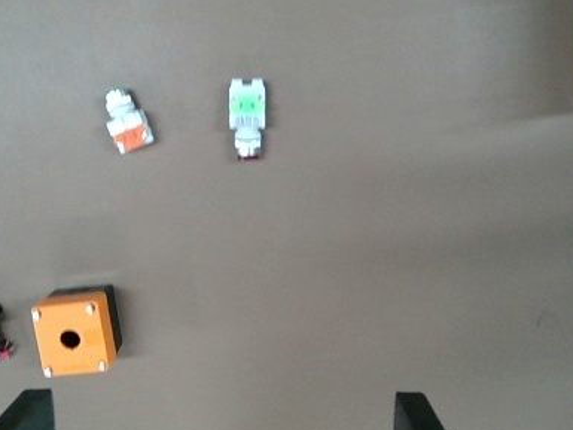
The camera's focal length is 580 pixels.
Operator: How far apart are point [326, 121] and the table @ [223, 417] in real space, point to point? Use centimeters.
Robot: About 36.8 cm.
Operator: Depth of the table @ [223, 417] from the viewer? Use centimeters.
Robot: About 68.7 cm.
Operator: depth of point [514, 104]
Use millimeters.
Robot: About 631 mm.
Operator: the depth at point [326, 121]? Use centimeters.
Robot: About 62.6 cm.
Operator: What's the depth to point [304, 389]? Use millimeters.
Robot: About 684 mm.
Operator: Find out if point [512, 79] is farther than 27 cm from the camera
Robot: Yep.
